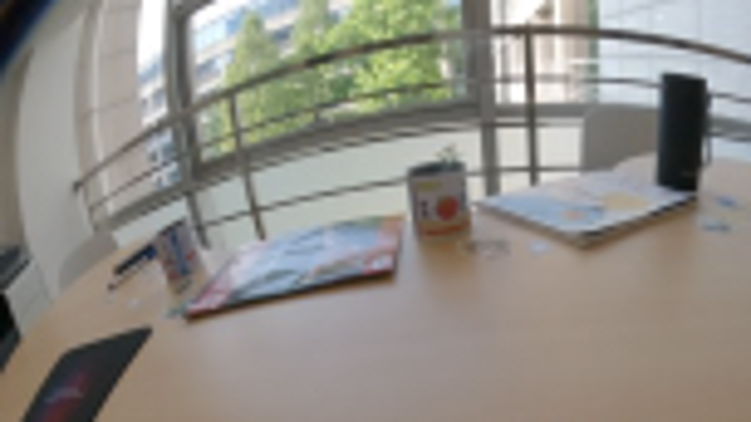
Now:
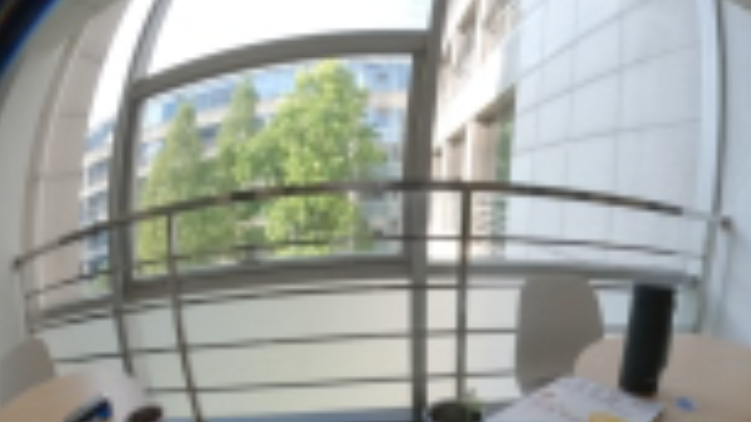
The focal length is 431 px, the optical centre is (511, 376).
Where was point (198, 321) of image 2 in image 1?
[269, 182]
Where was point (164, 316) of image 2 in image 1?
[235, 185]
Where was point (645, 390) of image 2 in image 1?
[681, 185]
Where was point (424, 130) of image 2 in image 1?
out of view
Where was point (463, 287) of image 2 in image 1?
[532, 125]
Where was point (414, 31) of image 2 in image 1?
out of view
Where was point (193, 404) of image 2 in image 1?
hidden
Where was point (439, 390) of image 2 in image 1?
hidden
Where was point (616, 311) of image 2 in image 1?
hidden
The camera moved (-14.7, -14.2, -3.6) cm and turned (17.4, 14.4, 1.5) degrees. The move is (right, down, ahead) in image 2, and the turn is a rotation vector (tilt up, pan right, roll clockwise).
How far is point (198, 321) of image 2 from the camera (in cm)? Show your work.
Same point in image 1: (269, 182)
Lens distortion: too large to triangulate
Depth by eye: about 151.2 cm
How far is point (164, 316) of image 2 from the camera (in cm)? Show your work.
Same point in image 1: (235, 185)
Lens distortion: too large to triangulate
Depth by eye: about 145.5 cm
